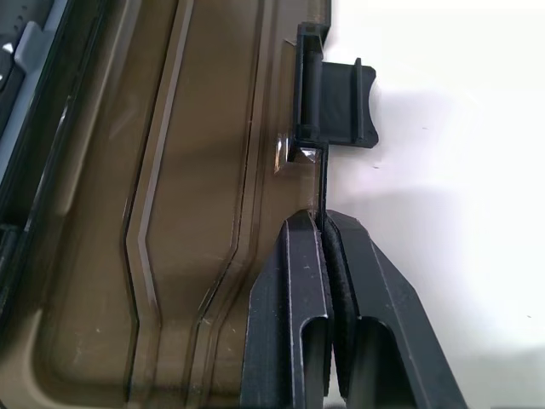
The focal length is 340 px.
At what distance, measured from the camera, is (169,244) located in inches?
3.76

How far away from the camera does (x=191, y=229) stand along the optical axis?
98 millimetres

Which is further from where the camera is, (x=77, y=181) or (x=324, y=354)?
(x=77, y=181)

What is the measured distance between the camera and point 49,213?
9.3 centimetres

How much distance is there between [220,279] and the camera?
0.306 feet

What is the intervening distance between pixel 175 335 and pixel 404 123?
10.3cm

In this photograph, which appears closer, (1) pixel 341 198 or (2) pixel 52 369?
(2) pixel 52 369

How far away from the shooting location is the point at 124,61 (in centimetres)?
11.5

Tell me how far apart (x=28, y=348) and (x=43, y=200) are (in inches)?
1.51

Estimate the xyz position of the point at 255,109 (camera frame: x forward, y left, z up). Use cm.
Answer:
(11.6, 0.5, 3.2)

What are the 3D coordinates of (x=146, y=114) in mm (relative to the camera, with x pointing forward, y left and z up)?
(110, 41, 29)

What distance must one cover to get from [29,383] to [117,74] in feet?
0.305

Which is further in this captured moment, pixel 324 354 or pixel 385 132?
pixel 385 132

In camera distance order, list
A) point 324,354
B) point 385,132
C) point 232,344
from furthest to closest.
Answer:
point 385,132, point 232,344, point 324,354

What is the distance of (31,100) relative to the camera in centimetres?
9.8

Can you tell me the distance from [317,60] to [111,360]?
106mm

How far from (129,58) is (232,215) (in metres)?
0.067

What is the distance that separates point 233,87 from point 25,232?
0.078m

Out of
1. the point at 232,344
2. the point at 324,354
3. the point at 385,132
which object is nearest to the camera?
the point at 324,354

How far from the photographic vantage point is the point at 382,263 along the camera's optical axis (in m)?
0.069

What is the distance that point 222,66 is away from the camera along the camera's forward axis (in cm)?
12.1

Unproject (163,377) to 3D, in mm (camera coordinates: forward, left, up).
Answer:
(82, 26, -43)

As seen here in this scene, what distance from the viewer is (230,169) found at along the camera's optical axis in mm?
108
